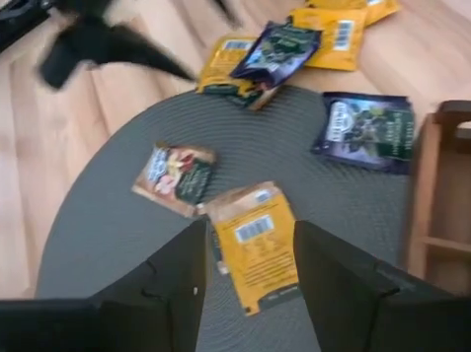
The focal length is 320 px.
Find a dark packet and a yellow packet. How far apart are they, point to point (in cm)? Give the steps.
Dark packet: at (367, 134), depth ≈ 24.8 cm
Yellow packet: at (249, 212), depth ≈ 26.1 cm
Gap across the image ≈ 11.0 cm
Depth gap = 26.1 − 24.8 = 1.3 cm
Distance = √(gap across the image² + depth gap²) = √(11.0² + 1.3²) = 11.1 cm
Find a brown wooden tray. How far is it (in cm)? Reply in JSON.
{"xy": [461, 251], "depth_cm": 17.7}
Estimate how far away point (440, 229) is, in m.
0.214
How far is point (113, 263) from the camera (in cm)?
30.6
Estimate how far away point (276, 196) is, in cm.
25.9
